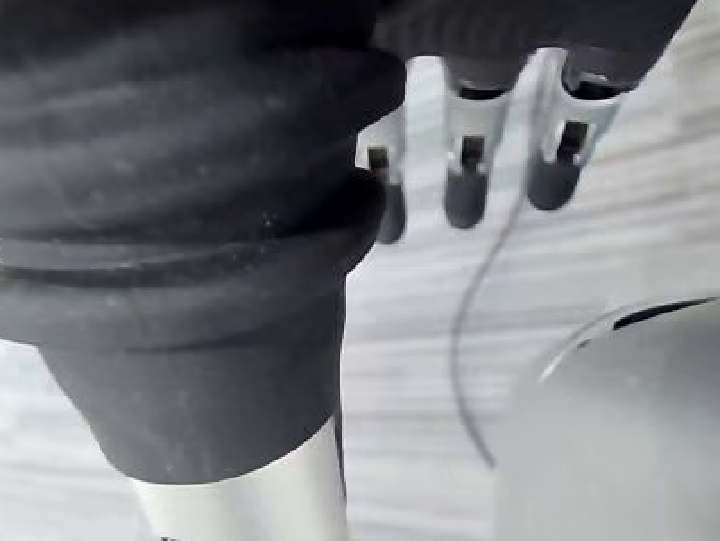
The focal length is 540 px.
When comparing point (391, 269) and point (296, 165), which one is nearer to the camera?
point (296, 165)

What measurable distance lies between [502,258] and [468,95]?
1.774 feet

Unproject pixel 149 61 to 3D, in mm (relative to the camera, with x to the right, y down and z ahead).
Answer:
(-17, -17, 48)

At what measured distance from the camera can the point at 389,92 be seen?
0.06 meters

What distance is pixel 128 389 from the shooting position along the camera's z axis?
66 millimetres

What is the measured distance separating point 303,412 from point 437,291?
24.65 inches

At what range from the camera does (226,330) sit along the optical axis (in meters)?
0.06

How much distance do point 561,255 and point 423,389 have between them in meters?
0.24

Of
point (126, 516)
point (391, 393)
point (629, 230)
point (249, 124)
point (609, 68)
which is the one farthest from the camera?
point (126, 516)

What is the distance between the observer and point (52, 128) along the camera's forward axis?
52 mm

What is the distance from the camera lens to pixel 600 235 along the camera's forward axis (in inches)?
22.56

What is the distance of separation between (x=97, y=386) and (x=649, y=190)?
59.5 centimetres

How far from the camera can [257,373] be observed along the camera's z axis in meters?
0.07

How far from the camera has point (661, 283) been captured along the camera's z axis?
527 millimetres

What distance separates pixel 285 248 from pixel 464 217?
152 millimetres

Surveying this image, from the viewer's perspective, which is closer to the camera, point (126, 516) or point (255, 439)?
point (255, 439)

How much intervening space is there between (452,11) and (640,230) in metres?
0.55

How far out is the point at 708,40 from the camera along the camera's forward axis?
53.6cm

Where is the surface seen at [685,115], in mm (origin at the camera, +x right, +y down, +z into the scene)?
(335, -161, 539)

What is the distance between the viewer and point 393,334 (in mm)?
723

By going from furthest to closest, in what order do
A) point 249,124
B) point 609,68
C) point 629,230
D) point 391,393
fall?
point 391,393, point 629,230, point 609,68, point 249,124

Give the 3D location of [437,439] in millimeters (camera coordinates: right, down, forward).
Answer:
(97, 210, 658)
